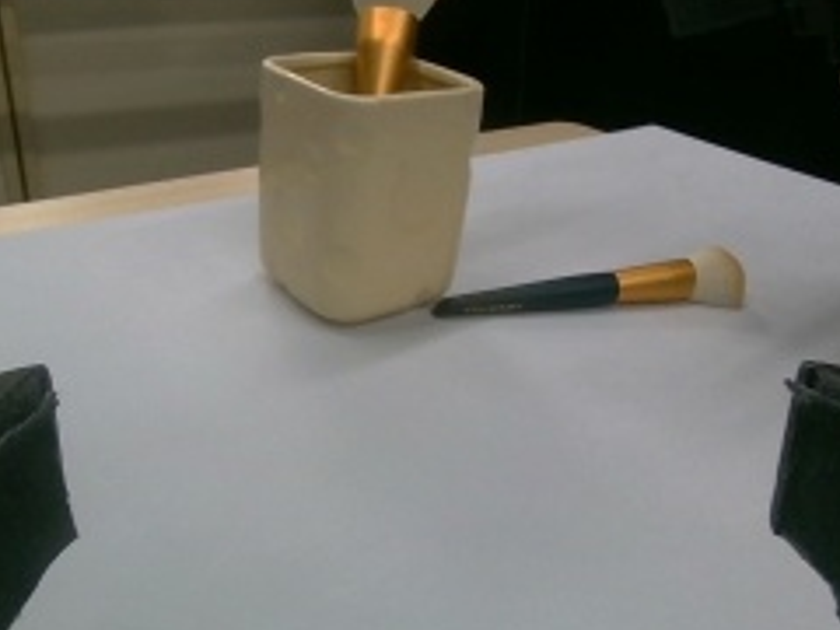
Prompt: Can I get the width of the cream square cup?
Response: approximately 9.6 cm

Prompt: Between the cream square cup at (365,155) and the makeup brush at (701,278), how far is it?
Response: approximately 20.4 cm

